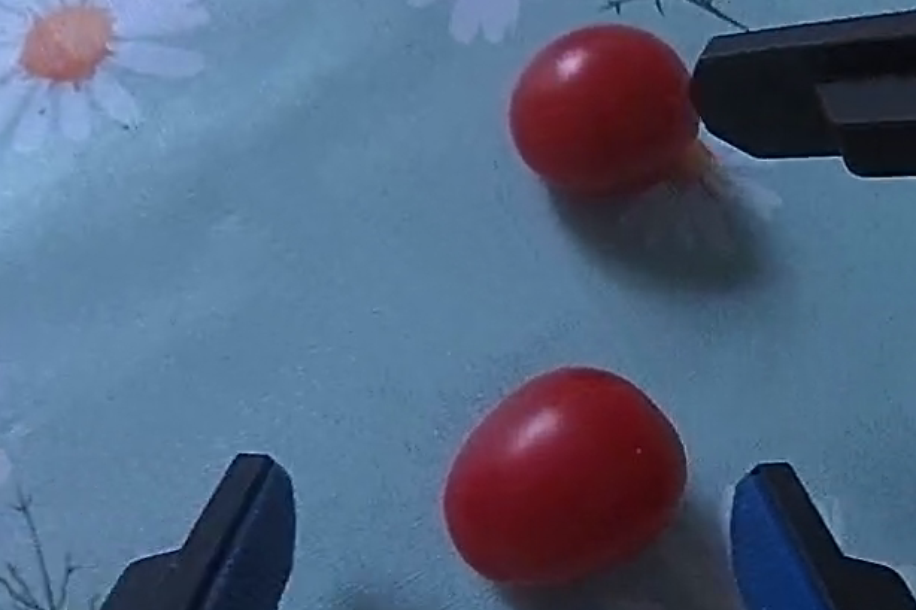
I'm about to grab the red tomato at (567, 483). How wide is it?
A. 0.018 metres
B. 0.034 metres
C. 0.009 metres

B

